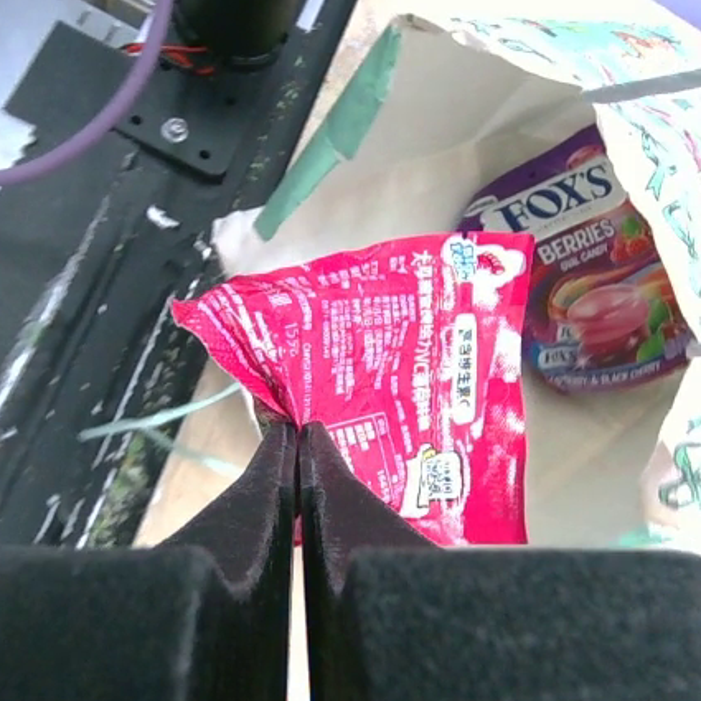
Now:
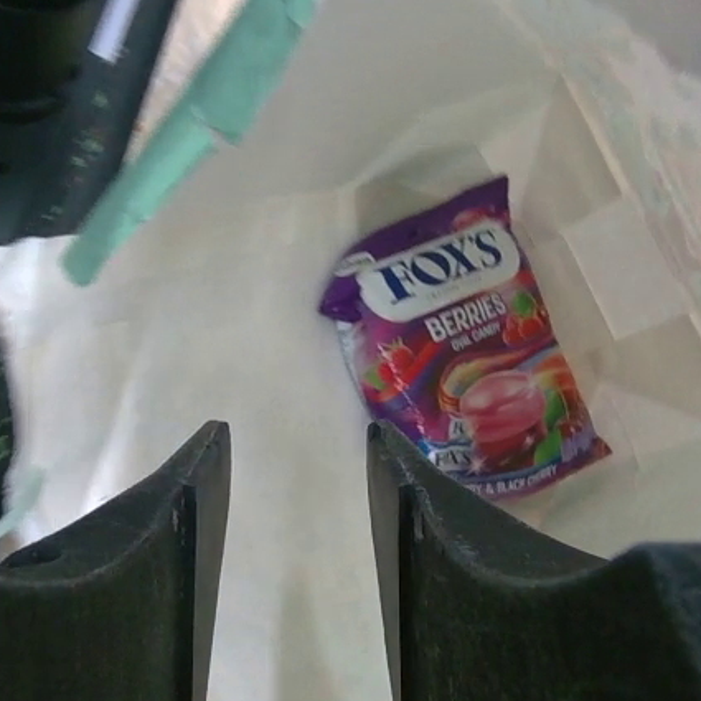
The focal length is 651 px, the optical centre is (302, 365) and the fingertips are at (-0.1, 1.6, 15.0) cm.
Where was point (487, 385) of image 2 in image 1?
[593, 297]
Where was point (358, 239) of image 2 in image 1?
[482, 185]
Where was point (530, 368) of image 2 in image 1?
[636, 281]
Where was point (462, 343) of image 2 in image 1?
[571, 264]
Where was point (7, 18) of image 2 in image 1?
out of view
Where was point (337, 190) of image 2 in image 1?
[458, 147]
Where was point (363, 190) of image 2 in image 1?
[483, 143]
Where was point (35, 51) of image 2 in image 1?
[263, 22]
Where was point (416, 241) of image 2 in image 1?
[533, 181]
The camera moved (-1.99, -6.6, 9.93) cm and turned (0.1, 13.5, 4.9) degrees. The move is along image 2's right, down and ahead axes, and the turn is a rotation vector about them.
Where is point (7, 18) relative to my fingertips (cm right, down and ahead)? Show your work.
Match in image 1: out of view, so can't triangulate
Estimated depth ~ 21.3 cm
Right of the camera ~ -9.8 cm
Down from the camera ~ -11.5 cm
From the fingertips = (right, down, depth) - fingertips = (-9.8, -11.5, 21.3) - (-0.1, 1.6, 15.0) = (-9.7, -13.1, 6.3) cm
Between the fingers? no
